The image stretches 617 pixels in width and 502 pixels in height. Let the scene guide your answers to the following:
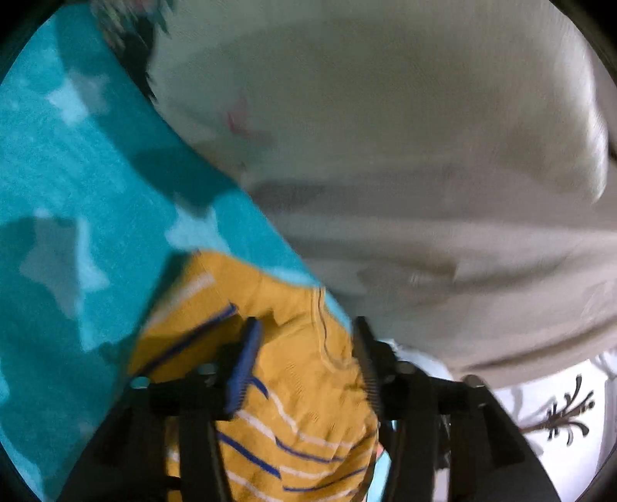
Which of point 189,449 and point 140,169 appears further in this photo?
point 140,169

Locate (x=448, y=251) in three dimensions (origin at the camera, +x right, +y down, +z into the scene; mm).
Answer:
(165, -10, 244)

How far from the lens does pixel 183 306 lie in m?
0.116

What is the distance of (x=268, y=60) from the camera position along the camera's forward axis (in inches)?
2.50

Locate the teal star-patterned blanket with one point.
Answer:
[77, 185]

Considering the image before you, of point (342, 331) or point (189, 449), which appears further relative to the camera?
point (342, 331)

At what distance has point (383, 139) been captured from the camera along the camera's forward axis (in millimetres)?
98

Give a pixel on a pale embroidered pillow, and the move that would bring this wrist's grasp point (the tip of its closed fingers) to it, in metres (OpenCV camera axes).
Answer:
(239, 96), offset (-0.031, -0.109, -0.044)

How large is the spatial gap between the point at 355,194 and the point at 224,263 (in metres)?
0.139

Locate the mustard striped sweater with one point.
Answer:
(292,390)

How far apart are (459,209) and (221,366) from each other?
24.0cm

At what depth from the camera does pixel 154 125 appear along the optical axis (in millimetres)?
133

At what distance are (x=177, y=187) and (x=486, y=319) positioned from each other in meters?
0.471

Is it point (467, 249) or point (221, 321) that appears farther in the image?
point (467, 249)

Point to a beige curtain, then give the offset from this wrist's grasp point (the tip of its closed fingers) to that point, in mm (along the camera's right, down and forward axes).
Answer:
(424, 173), offset (100, -108, 46)

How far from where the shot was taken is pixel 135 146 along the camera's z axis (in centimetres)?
12.1

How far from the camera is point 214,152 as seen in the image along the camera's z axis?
5.97 inches

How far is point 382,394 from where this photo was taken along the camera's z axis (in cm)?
7.5

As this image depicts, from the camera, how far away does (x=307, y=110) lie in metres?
0.090

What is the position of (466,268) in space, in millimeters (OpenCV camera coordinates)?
(204, 10, 257)

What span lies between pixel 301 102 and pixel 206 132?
0.074 metres
